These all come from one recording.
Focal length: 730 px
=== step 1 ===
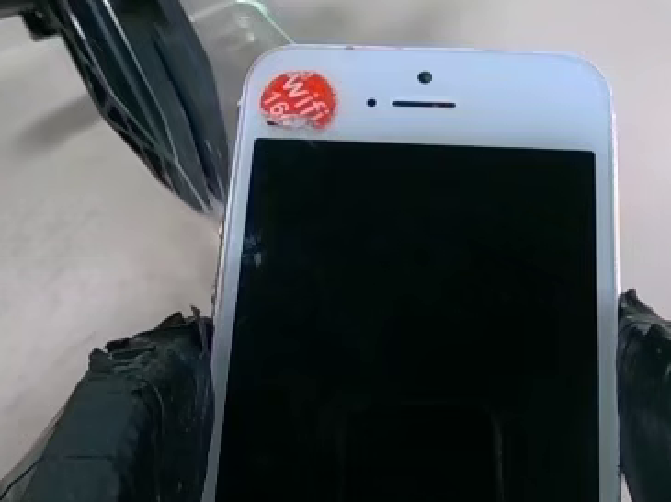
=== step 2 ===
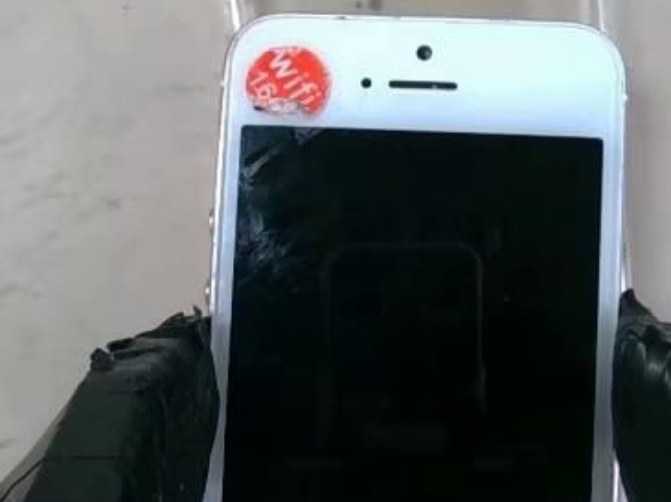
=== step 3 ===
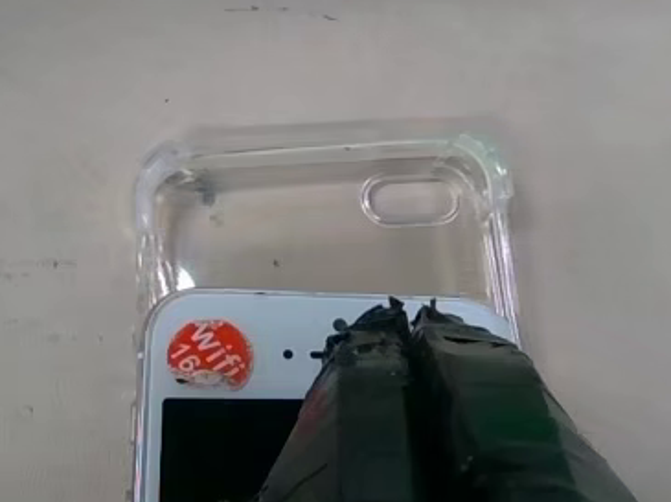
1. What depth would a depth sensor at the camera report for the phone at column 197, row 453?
~8.9 centimeters
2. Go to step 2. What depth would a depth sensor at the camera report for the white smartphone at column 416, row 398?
~9.4 centimeters
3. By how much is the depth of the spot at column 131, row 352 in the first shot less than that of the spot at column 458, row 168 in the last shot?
2.8 centimeters
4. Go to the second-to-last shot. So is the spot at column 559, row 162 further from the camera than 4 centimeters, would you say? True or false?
true
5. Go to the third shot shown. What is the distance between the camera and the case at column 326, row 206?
~11.0 centimeters
